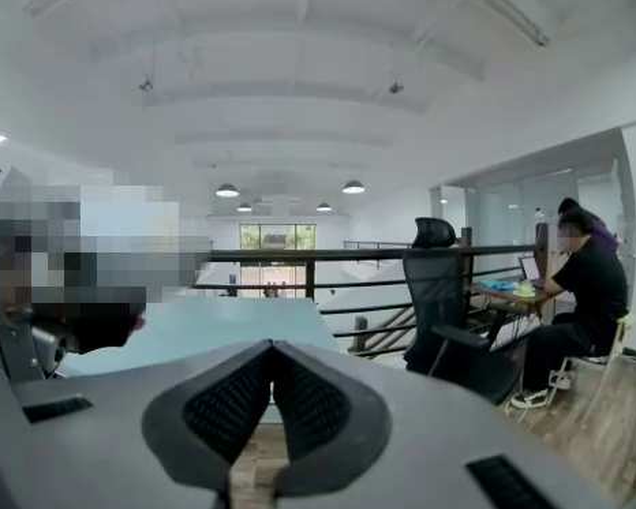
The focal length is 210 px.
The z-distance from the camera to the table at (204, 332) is 0.64m.
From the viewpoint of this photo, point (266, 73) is 2.53m away.
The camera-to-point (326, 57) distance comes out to 2.33m.
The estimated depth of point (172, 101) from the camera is 2.65m.
